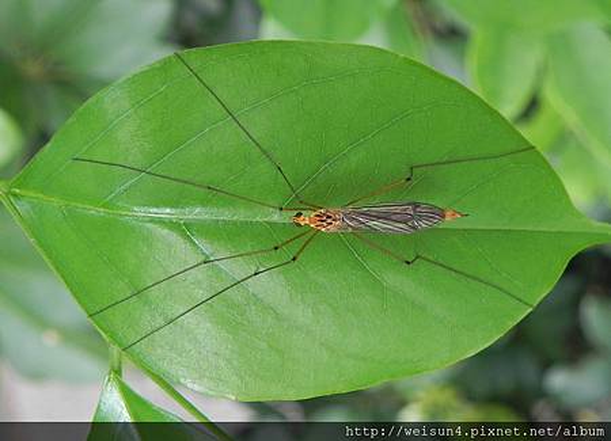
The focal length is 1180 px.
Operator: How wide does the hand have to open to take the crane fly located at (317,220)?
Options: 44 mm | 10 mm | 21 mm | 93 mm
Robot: 21 mm
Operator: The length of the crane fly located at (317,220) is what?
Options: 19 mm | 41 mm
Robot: 41 mm
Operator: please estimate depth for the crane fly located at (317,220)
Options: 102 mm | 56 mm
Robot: 102 mm
